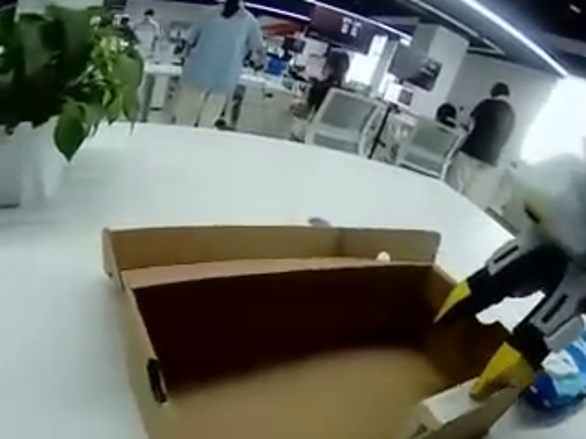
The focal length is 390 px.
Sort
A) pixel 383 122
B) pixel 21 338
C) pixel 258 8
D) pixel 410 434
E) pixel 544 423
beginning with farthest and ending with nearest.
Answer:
pixel 258 8
pixel 383 122
pixel 544 423
pixel 21 338
pixel 410 434

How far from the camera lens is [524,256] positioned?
0.267 meters

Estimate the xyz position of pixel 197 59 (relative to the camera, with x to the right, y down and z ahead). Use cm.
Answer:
(-66.5, -115.6, 250.8)

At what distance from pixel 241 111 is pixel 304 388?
2.967m

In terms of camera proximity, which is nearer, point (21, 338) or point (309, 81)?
point (21, 338)

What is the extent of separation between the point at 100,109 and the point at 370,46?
311.8cm

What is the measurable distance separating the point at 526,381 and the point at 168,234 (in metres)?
0.346

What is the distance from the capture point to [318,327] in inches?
12.87

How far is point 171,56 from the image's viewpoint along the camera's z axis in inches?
186.75

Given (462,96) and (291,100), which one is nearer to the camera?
(291,100)

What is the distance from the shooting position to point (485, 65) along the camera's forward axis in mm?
5085

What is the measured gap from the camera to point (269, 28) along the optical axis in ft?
17.894

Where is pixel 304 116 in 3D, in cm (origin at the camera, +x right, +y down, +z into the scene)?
(7.0, -79.3, 288.7)

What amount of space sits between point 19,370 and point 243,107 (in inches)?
117.45

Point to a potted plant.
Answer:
(30,87)

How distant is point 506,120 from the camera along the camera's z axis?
2975 millimetres

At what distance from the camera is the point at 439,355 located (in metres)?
0.349

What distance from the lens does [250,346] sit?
29.6 cm
